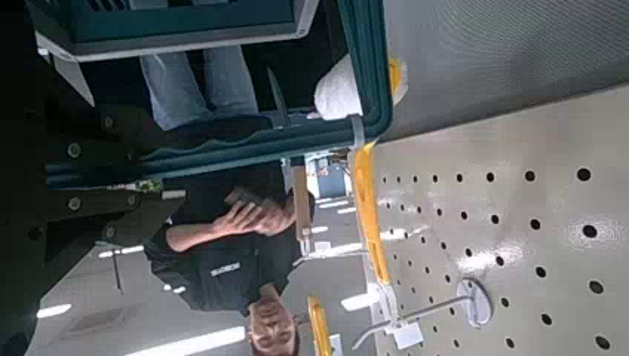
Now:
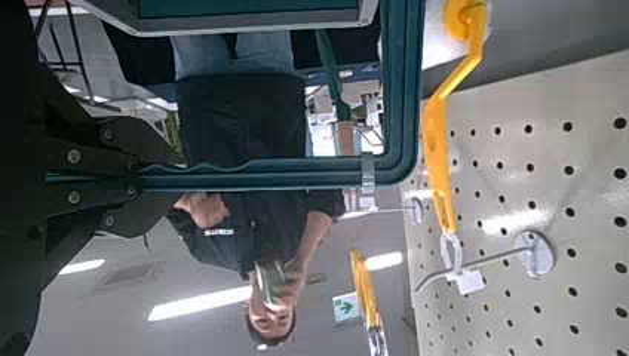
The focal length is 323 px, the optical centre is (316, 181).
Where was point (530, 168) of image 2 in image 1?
[464, 216]
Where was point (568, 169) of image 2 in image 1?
[495, 218]
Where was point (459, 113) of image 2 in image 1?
[401, 160]
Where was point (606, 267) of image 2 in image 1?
[534, 318]
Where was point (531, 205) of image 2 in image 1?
[468, 253]
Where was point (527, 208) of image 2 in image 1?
[465, 255]
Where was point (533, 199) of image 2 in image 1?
[469, 247]
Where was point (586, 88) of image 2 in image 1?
[501, 141]
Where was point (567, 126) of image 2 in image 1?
[489, 177]
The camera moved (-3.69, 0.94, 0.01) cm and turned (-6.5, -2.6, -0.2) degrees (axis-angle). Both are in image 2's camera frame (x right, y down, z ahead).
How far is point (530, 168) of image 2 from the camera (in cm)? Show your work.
Same point in image 1: (464, 216)
Lens distortion: small
Without the rotation = (464, 216) rotated by (6.5, 2.6, 0.2) degrees = (481, 180)
Parallax in x = 481 - 530 = -49 px
Pixels from centre = 481 - 316 = 165 px
Depth = (focal length · move right - pixels from centre · move ahead) / parallax = (323 · (-3.69) - 165 · 0.01) / (-49) = (-1191.87 - 1.65) / (-49) = -1193.52 / (-49) = 24.4 cm
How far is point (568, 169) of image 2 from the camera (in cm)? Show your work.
Same point in image 1: (495, 218)
Lens distortion: small
Without the rotation = (495, 218) rotated by (6.5, 2.6, 0.2) degrees = (513, 182)
Parallax in x = 513 - 568 = -55 px
Pixels from centre = 513 - 316 = 197 px
Depth = (focal length · move right - pixels from centre · move ahead) / parallax = (323 · (-3.69) - 197 · 0.01) / (-55) = (-1191.87 - 1.97) / (-55) = -1193.84 / (-55) = 21.7 cm
